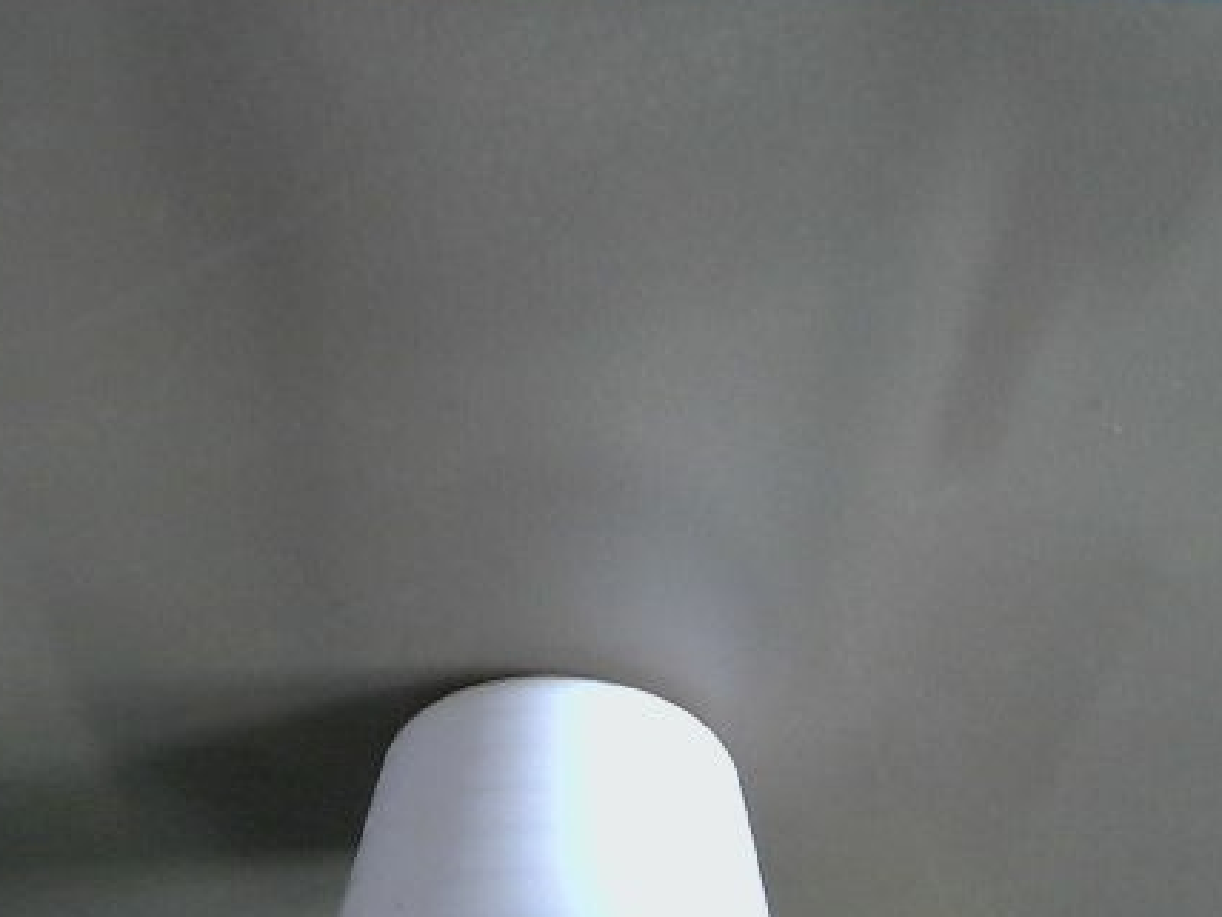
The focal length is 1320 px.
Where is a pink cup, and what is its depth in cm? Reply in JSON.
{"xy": [558, 847], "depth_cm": 17.8}
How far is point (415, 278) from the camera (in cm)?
15.0
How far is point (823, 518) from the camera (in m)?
0.17
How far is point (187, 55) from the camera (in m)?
0.13
